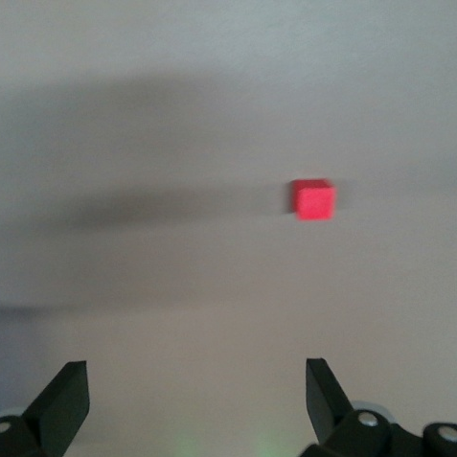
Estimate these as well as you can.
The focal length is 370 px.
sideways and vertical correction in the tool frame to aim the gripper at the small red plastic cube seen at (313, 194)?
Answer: right by 10.7 centimeters; up by 7.2 centimeters
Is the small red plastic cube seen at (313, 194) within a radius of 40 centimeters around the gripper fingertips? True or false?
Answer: true
